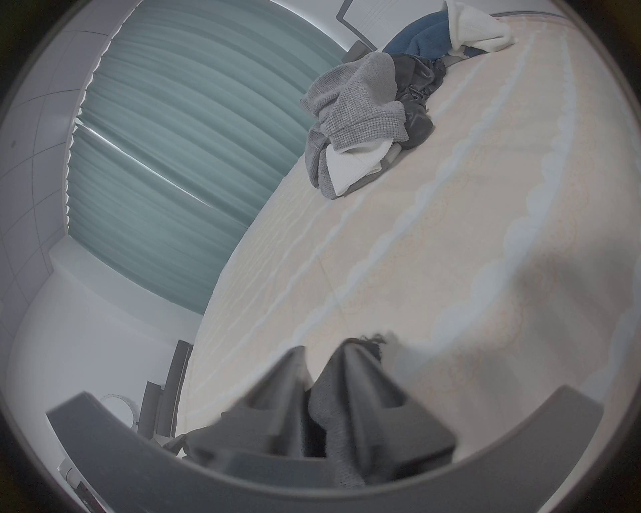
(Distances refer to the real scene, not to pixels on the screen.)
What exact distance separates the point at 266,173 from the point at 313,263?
4.311 ft

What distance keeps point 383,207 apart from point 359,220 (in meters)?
0.030

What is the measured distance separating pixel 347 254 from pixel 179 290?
8.344 ft

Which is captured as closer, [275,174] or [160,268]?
[275,174]

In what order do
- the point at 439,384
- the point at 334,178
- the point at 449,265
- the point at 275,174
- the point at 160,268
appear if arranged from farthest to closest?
the point at 160,268 > the point at 275,174 > the point at 334,178 > the point at 449,265 > the point at 439,384

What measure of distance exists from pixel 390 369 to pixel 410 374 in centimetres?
1.2

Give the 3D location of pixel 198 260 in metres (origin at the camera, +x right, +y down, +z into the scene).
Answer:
(-1.311, 0.041, 1.628)

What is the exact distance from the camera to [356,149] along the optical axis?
18.0 centimetres

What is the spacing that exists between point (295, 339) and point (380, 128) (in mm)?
225

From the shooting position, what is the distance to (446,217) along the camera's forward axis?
99 millimetres

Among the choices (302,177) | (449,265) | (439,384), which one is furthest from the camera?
(302,177)

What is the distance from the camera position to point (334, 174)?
216mm

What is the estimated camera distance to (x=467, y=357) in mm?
57

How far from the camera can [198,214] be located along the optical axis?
134.9 cm

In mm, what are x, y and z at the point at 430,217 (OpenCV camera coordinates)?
(79, -28, 109)

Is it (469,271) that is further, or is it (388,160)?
(388,160)

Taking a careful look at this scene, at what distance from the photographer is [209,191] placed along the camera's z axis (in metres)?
1.259

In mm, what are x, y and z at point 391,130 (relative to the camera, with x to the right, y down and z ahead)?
(70, -123, 140)

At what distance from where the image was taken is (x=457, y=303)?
0.241ft

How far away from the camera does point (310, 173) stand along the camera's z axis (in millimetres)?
305

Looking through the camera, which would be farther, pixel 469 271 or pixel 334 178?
pixel 334 178

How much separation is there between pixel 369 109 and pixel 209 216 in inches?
64.49

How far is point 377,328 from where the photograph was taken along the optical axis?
10.3 centimetres
